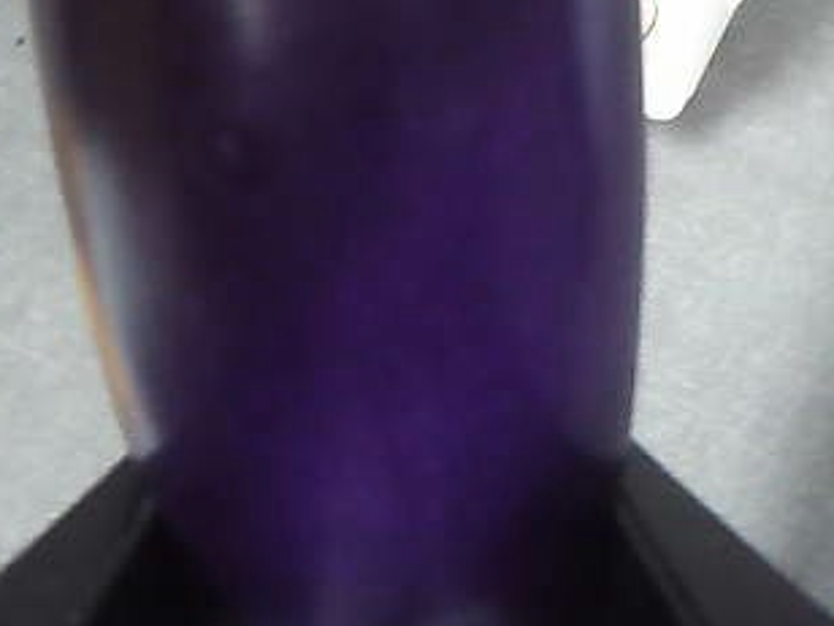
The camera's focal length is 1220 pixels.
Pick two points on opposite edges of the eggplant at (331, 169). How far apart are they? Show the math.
True span ≈ 4.1 cm
Edges: (65, 195), (642, 139)
Span in the image = √((642 − 65)² + (195 − 139)²) = 580 px
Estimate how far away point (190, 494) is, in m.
0.091
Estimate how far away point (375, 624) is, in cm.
9.0
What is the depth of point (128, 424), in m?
0.095
